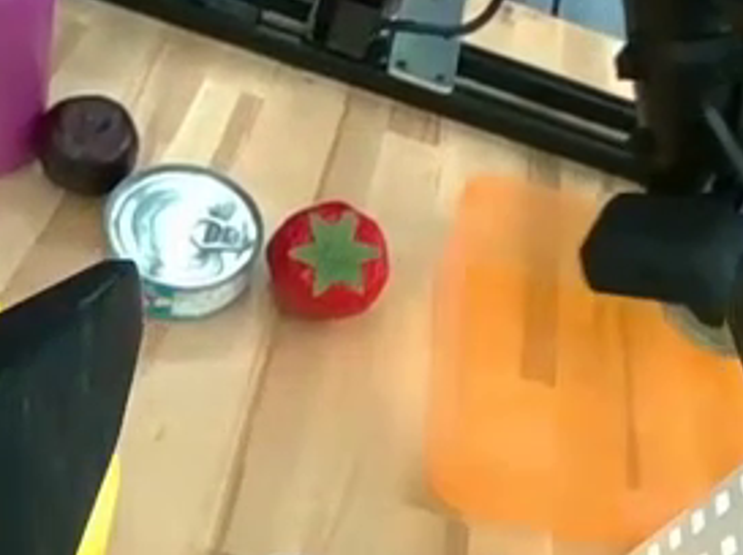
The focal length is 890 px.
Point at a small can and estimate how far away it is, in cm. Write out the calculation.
Position in the image: (180, 216)
Opposite edges: (152, 169), (226, 305)
Size in the image = √((226 - 152)² + (305 - 169)²) = 155 px
Real size ≈ 8.7 cm
Depth = focal length · real size / size in the image = 890 · 8.7 / 155 = 50.0 cm
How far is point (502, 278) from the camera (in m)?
0.562
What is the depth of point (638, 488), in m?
0.482
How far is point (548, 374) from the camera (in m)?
0.519
